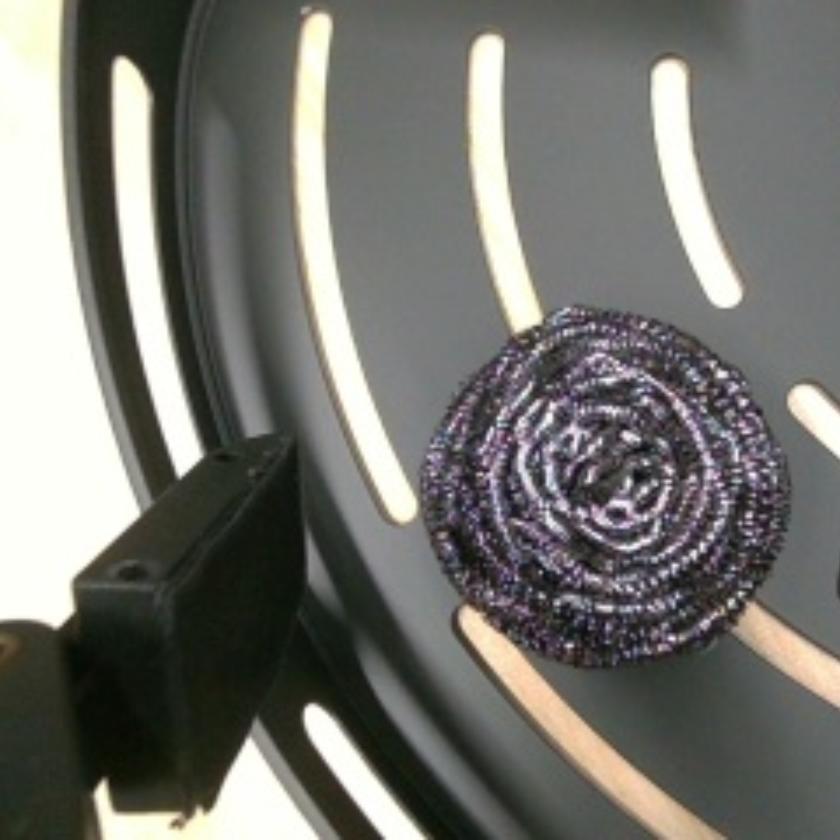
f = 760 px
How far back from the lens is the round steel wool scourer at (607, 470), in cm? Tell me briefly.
The round steel wool scourer at (607, 470) has a depth from the camera of 11.8 cm.
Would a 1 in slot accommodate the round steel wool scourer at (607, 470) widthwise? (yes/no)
No
